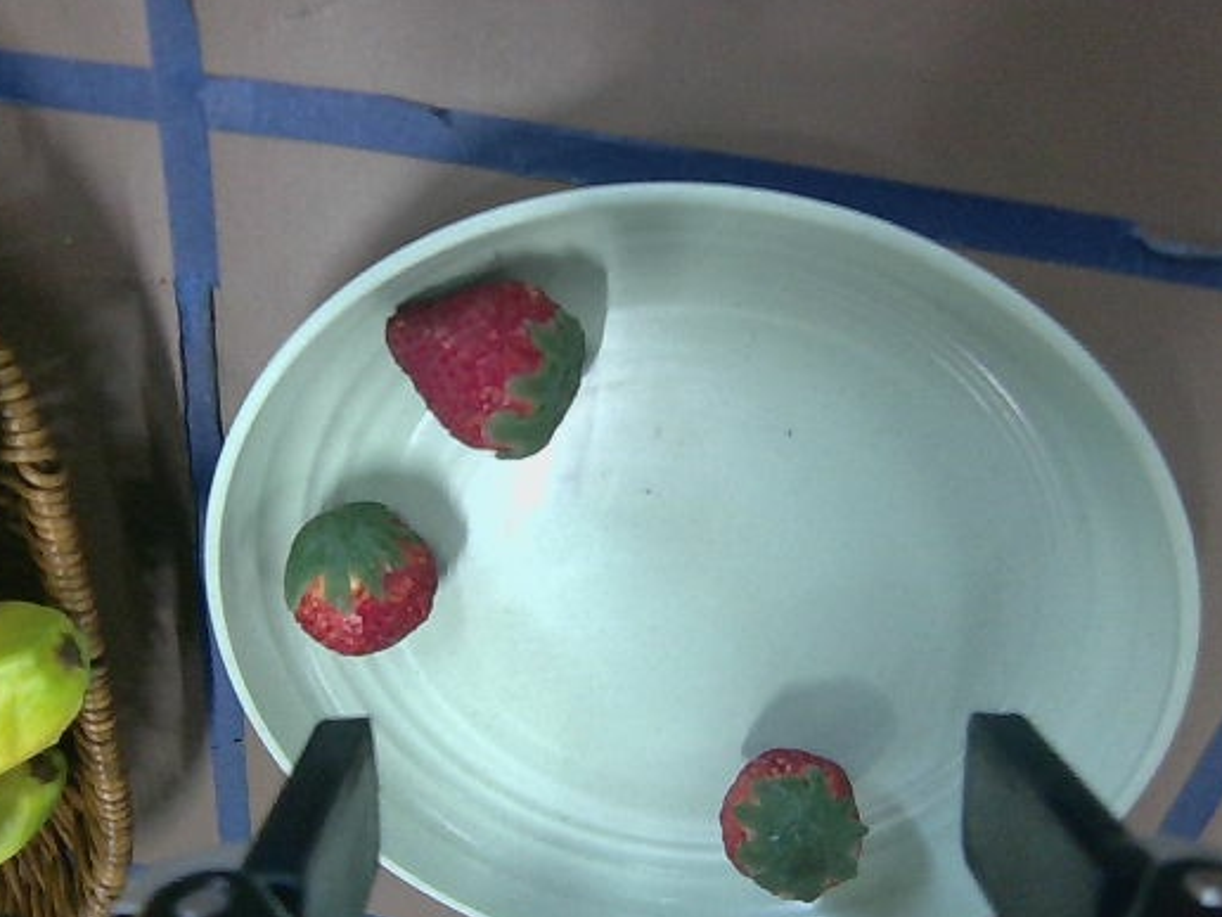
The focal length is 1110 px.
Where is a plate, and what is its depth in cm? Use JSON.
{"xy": [841, 505], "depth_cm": 22.1}
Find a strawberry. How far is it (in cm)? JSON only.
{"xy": [493, 351], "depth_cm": 19.1}
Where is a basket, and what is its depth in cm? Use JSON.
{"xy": [84, 866], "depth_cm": 27.6}
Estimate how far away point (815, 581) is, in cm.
23.2
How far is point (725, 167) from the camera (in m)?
0.20
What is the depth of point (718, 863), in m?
0.27
